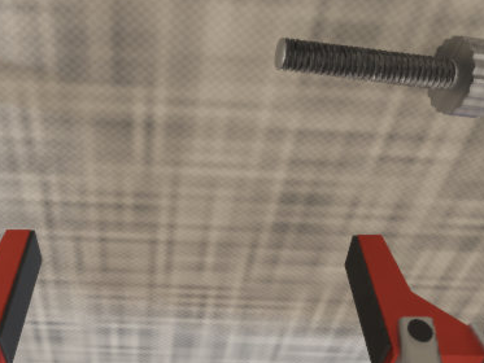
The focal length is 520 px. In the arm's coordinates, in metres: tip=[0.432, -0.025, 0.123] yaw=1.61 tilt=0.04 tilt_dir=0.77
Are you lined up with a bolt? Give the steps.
Bolt: at (453, 75)
Going straight down, the gripper lands at: (190, 151)
Error right in the picture ≈ 0.061 m
Error up in the picture ≈ 0.036 m
Picture right, in the arm's axes = (cos(yaw), sin(yaw)) = (cos(1.61), sin(1.61)) = (-0.039, 0.999)
Picture up, in the arm's axes = (-sin(yaw), cos(yaw)) = (-0.999, -0.039)
Move = error right × picture right + error up × picture up = 0.061 × (-0.039, 0.999) + 0.036 × (-0.999, -0.039) = (-0.038, 0.060) m
New position = tip + move = (0.432, -0.025) + (-0.038, 0.060) = (0.394, 0.035) m
Distance to move = √((-0.038)² + 0.060²) = 0.071 m
Lined up (within 0.02 m)? 0.071 ≥ 0.02, so no
